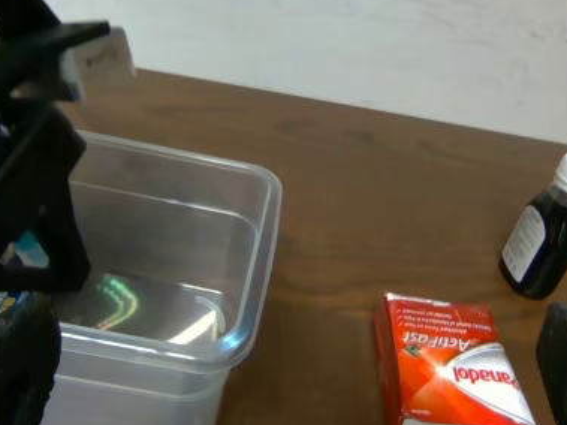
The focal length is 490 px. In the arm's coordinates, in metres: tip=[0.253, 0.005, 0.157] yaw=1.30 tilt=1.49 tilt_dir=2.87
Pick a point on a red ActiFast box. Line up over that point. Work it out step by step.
Red ActiFast box: at (449, 382)
Where the gripper would land: below the picture
Offset right in the picture ~ 0.095 m
Offset up in the picture ~ 0.097 m
Picture right, in the arm's axes = (cos(yaw), sin(yaw)) = (cos(1.30), sin(1.30)) = (0.267, 0.964)
Picture up, in the arm's axes = (-sin(yaw), cos(yaw)) = (-0.964, 0.267)
Move = offset right * picture right + offset up * picture up = 0.095 * (0.267, 0.964) + 0.097 * (-0.964, 0.267) = (-0.068, 0.117) m
Target = tip + move = (0.253, 0.005) + (-0.068, 0.117) = (0.185, 0.122) m
Distance to move = sqrt((-0.068)**2 + 0.117**2) = 0.135 m
Lined up before the move (within 0.02 m)? 0.135 >= 0.02, so no
